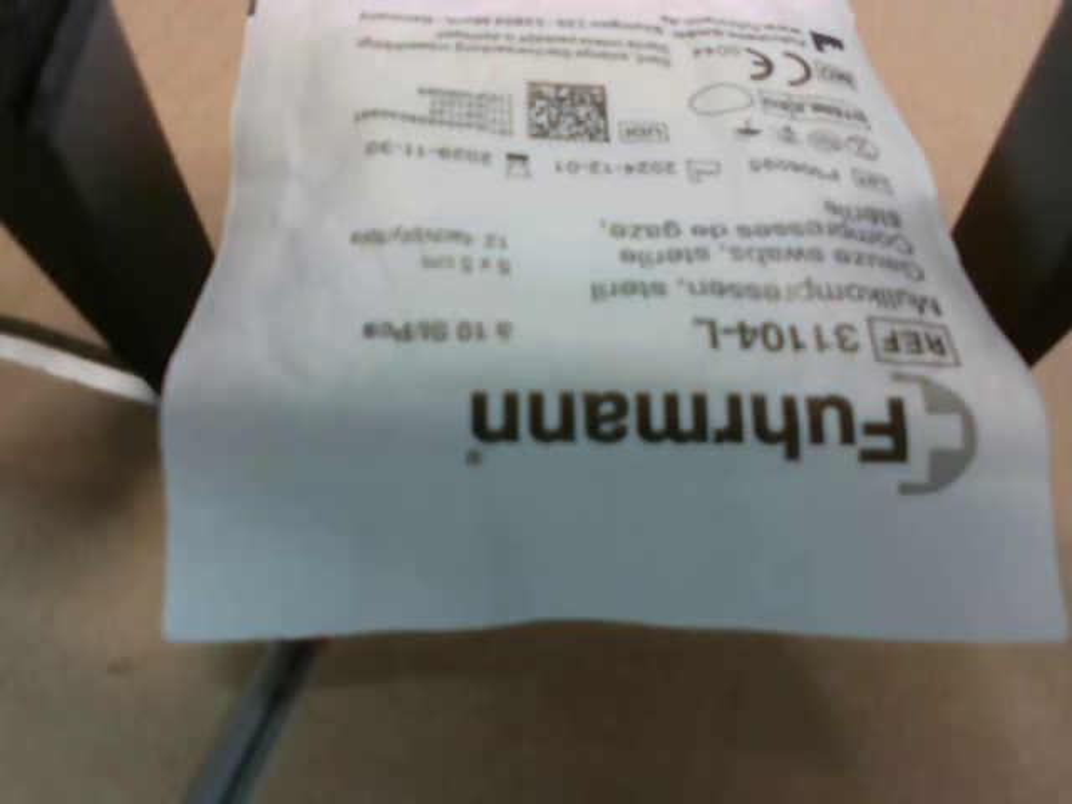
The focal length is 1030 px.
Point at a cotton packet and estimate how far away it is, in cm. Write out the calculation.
Location: (587, 335)
Opposite edges: (191, 320), (992, 320)
Size in pixels = 992 - 191 = 801 px
Physical size ≈ 7.0 cm
Distance = focal length · physical size / size in pixels = 1030 · 7.0 / 801 = 9.0 cm
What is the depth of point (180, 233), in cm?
10.4
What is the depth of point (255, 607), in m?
0.081
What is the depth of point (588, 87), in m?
0.106
